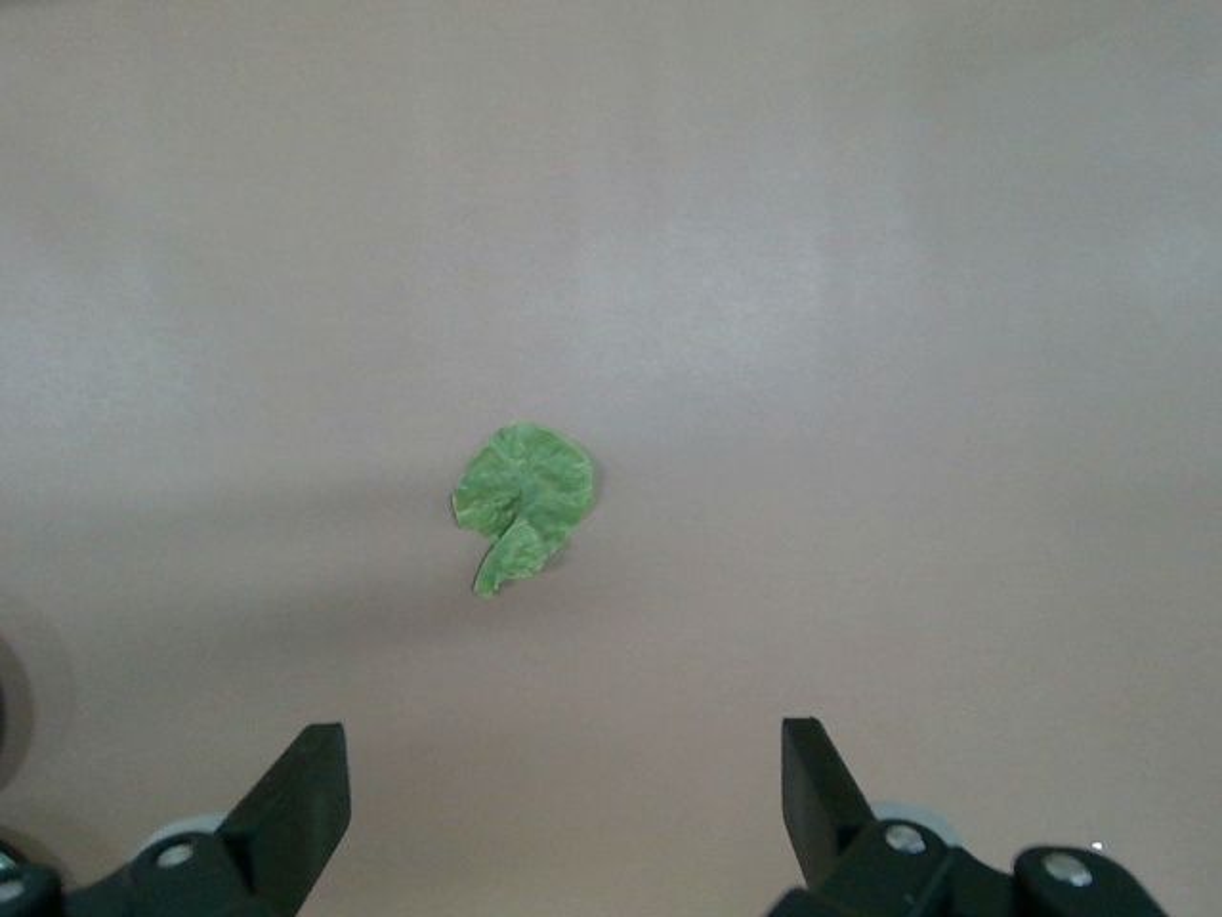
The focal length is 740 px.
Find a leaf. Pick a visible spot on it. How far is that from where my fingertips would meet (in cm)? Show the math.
Where the fingertips would meet: pixel (566, 730), depth ≈ 16.4 cm
Leaf: pixel (524, 495), depth ≈ 60.9 cm
Ahead = object depth - fingertip depth = 60.9 - 16.4 = 44.5 cm
Right of the fingertips ≈ -6.4 cm
Down from the fingertips ≈ -3.2 cm
Total distance = √(ahead² + right² + down²) = √(44.5² + (-6.4)² + (-3.2)²) = 45.1 cm
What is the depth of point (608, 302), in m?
0.599
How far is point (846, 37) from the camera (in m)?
0.584
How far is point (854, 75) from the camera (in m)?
0.587
